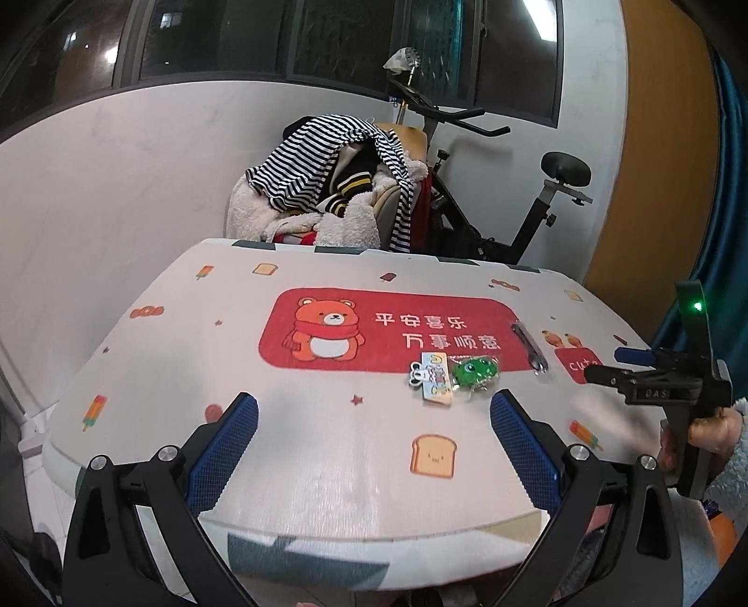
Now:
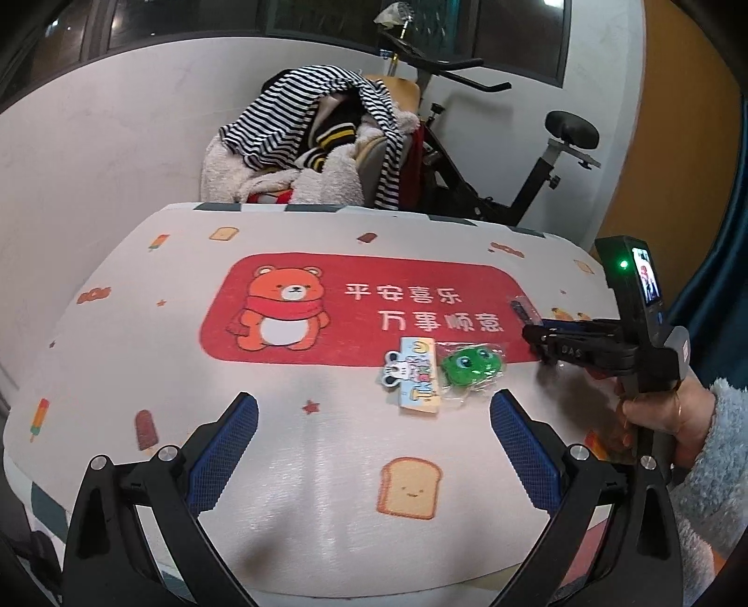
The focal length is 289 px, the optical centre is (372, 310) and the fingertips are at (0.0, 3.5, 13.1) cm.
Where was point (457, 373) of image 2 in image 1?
[465, 375]
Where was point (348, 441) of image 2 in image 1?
[386, 423]
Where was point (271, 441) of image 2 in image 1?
[327, 424]
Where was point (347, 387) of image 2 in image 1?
[382, 386]
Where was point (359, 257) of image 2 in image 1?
[383, 292]
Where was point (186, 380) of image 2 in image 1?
[251, 382]
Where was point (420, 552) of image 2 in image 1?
[444, 502]
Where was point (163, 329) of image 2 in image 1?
[222, 343]
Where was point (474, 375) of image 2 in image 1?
[477, 376]
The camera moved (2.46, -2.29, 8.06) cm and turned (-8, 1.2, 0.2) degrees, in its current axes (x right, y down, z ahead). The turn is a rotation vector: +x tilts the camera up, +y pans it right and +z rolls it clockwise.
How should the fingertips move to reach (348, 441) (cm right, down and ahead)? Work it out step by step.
In image 1: (386, 423)
Lens distortion: small
Without the rotation = (386, 423) rotated by (8, -1.2, -0.2) degrees = (380, 379)
Parallax in y = 379 - 441 = -62 px
Pixels from centre = 379 - 310 = 69 px
Depth = (focal length · move down - pixels from centre · move ahead) / parallax = (289 · (-2.29) - 69 · 8.06) / (-62) = (-661.81 - 556.14) / (-62) = -1217.95 / (-62) = 19.6 cm
Right of the camera ≈ -1.7 cm
Down from the camera ≈ 9.6 cm
Offset = (right, down, depth) - fingertips = (-1.7, 9.6, 19.6) - (0.0, 3.5, 13.1) = (-1.7, 6.1, 6.5) cm
Would the fingertips close on that exact spot? no
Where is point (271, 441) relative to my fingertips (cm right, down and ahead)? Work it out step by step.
In image 1: (327, 424)
Lens distortion: too large to triangulate
Estimated depth ≈ 17.9 cm
Right of the camera ≈ -7.0 cm
Down from the camera ≈ 9.2 cm
Offset = (right, down, depth) - fingertips = (-7.0, 9.2, 17.9) - (0.0, 3.5, 13.1) = (-7.0, 5.7, 4.8) cm
Would the fingertips close on that exact spot? no
